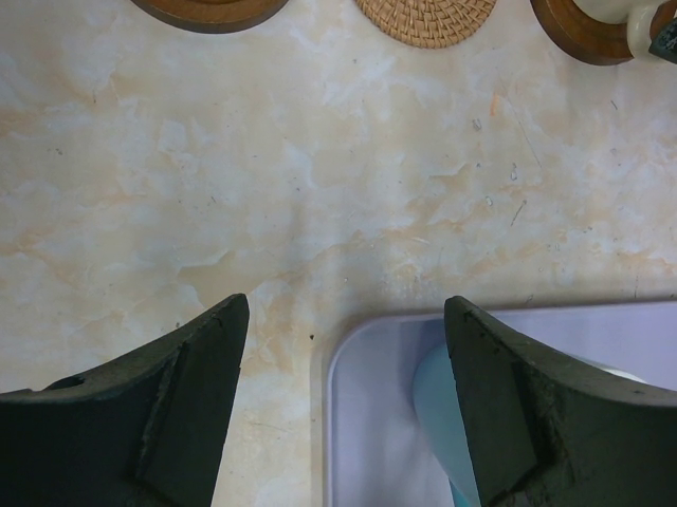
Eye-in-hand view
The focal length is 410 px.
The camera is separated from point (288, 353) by 0.228 m.
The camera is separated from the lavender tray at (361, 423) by 0.236 m.
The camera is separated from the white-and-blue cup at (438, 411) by 0.198 m.
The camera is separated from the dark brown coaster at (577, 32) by 0.255 m.
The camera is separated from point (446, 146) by 0.247 m.
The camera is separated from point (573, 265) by 0.270 m.
